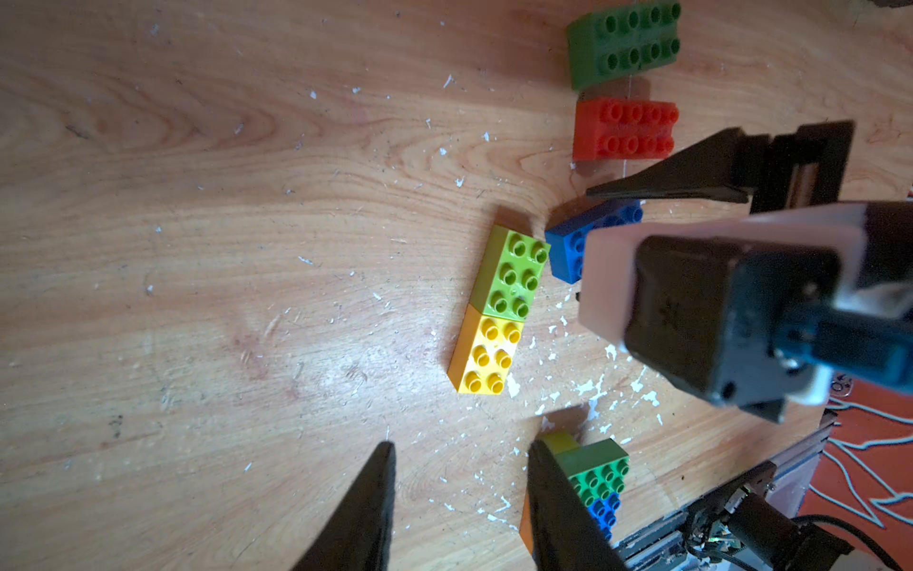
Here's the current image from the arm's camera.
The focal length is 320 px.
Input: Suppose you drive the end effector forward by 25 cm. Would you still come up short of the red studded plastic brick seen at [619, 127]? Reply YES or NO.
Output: NO
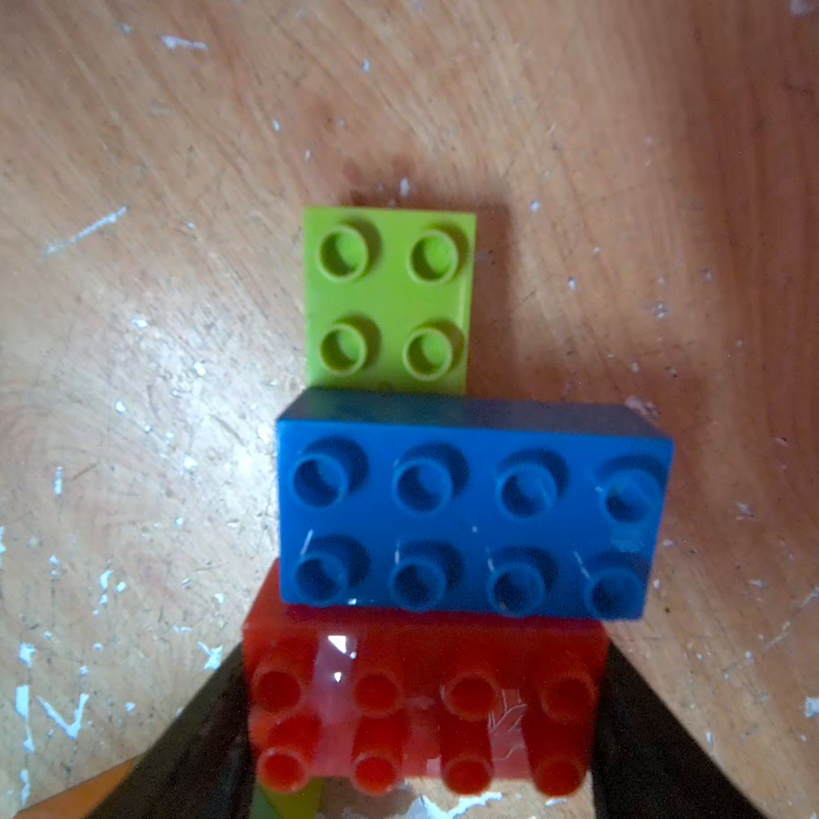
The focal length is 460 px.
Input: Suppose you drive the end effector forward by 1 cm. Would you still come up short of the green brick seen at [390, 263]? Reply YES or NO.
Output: YES
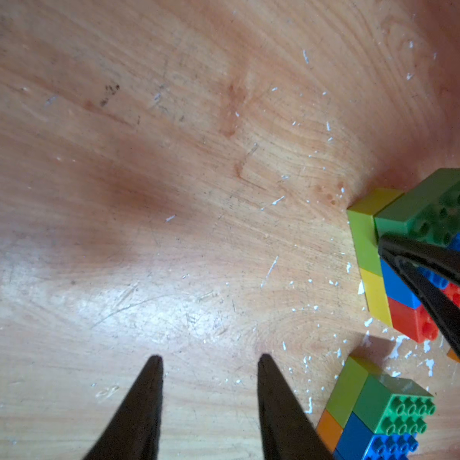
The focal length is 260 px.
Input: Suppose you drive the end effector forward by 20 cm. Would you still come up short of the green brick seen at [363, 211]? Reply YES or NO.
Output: NO
